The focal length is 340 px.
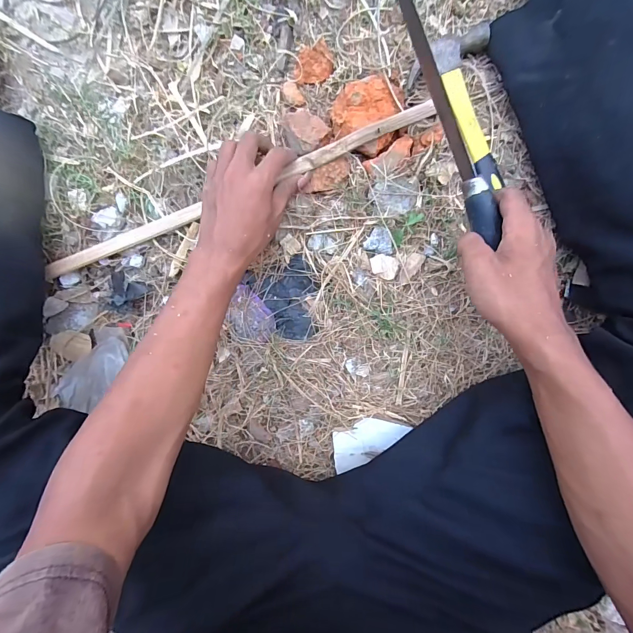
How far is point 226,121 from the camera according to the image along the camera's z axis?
1.270 feet

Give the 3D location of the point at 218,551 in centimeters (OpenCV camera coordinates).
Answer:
(-9.3, 22.2, 32.2)

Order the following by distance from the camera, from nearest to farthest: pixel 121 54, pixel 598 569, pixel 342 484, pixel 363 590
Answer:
pixel 598 569, pixel 363 590, pixel 342 484, pixel 121 54

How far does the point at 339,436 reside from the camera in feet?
1.323

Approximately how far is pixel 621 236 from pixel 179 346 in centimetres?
37.5

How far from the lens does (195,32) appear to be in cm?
38.0

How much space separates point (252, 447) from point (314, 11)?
0.520m

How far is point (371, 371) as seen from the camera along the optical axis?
16.03 inches

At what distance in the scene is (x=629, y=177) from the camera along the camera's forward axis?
10.74 inches

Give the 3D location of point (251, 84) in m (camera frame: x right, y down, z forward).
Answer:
(-0.073, -0.262, 0.385)

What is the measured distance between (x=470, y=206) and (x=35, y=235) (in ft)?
1.482

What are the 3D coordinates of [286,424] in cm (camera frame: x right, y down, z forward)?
(-3.9, 14.1, 44.5)

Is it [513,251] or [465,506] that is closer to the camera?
[513,251]

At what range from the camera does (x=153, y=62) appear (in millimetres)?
393

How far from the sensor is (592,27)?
0.944 ft

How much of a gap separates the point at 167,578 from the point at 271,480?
4.74 inches

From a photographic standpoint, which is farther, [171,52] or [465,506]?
[171,52]

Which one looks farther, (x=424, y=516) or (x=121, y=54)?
(x=121, y=54)

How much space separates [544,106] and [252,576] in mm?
506

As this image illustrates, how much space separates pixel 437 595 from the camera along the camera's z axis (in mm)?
286

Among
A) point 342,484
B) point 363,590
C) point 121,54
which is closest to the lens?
point 363,590

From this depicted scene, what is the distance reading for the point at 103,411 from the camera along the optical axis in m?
0.244

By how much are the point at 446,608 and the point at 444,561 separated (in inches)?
1.34
